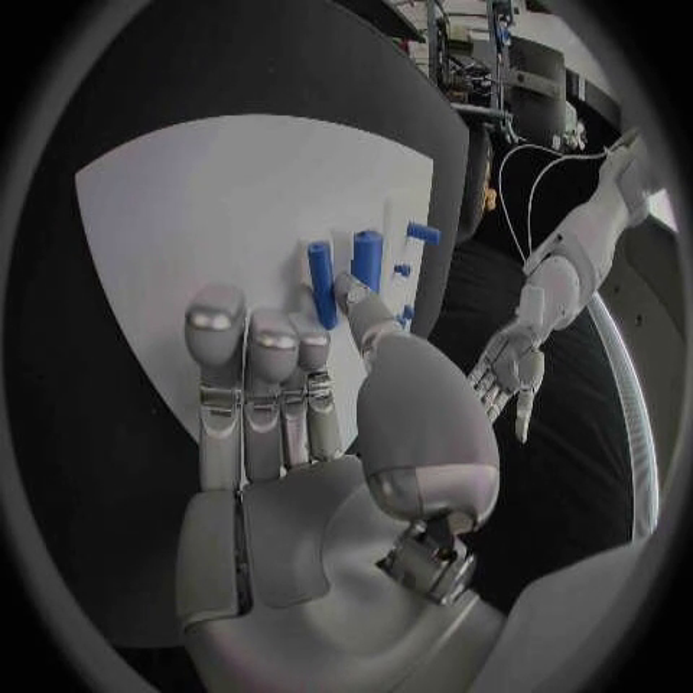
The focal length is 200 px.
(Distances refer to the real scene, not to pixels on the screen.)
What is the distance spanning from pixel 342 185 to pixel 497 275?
2.264m

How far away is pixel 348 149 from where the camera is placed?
0.123m

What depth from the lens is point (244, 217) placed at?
91mm

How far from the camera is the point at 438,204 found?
0.323 metres

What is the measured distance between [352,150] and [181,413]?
0.655 ft

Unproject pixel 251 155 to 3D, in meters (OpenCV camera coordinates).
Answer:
(-0.048, -0.083, 0.079)

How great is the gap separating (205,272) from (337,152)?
11.3cm

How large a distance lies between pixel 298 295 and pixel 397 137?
18.0cm

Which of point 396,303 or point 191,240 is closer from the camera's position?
point 191,240

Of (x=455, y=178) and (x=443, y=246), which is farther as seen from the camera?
(x=443, y=246)

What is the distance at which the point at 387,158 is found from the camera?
15.9 cm

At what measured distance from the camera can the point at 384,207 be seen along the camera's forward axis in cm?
18.4

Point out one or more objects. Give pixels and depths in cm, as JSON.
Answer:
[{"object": "blue bar", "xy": [322, 282], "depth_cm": 13.0}]

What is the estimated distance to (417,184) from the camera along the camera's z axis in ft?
0.740

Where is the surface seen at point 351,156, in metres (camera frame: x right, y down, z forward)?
(0.009, -0.122, 0.128)

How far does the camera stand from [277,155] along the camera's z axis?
0.089m

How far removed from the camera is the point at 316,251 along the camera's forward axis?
0.117 metres

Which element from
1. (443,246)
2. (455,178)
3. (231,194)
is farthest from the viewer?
(443,246)
